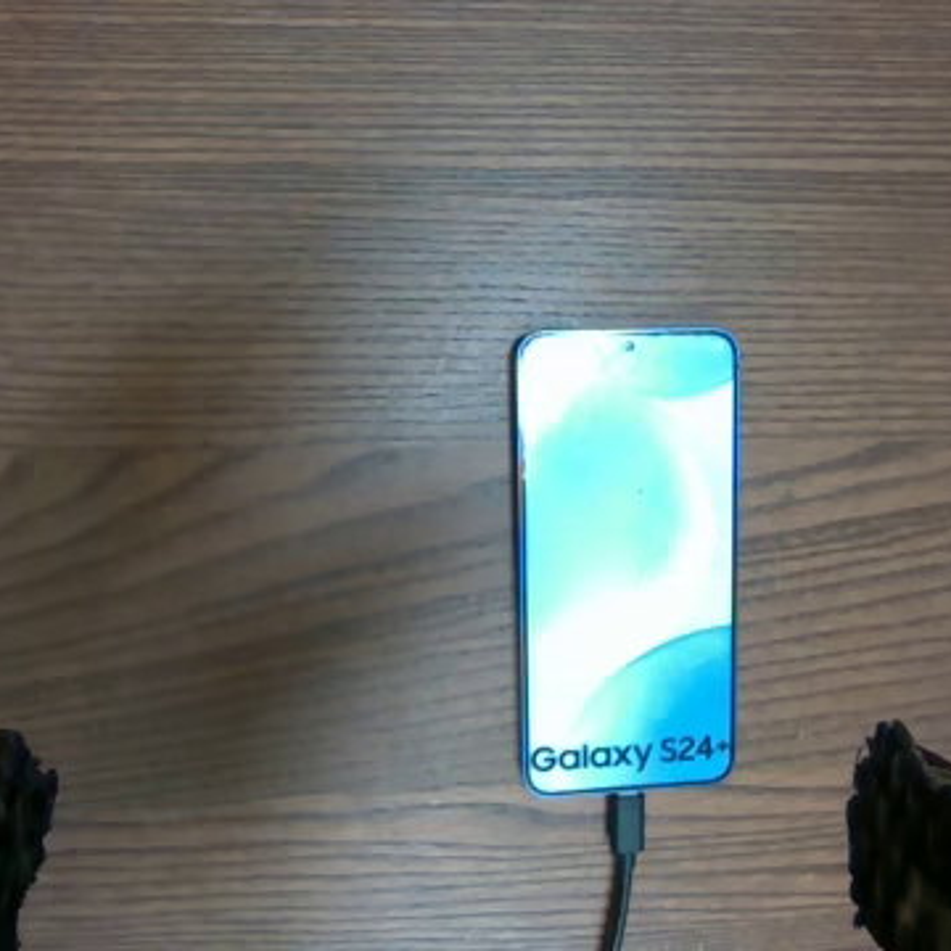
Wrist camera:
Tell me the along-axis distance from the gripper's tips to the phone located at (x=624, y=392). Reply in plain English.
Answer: The phone located at (x=624, y=392): 19.7 centimeters.
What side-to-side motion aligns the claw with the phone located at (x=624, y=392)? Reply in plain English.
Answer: My estimate is 5.5 centimeters right.
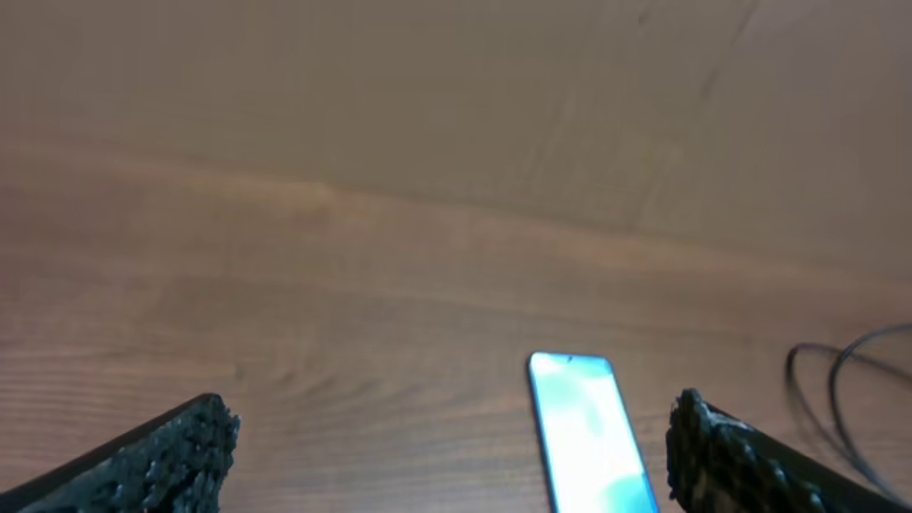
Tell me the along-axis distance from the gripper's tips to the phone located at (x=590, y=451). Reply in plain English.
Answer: The phone located at (x=590, y=451): 17.4 centimeters.
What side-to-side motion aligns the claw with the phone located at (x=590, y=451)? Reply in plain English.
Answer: My estimate is 9.9 centimeters right.
